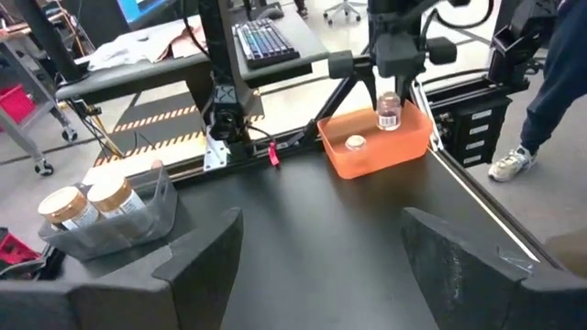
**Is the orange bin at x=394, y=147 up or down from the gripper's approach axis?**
down

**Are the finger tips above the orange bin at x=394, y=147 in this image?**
no

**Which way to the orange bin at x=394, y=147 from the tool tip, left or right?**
right

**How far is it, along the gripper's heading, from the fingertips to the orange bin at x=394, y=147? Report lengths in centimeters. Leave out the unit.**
40.2

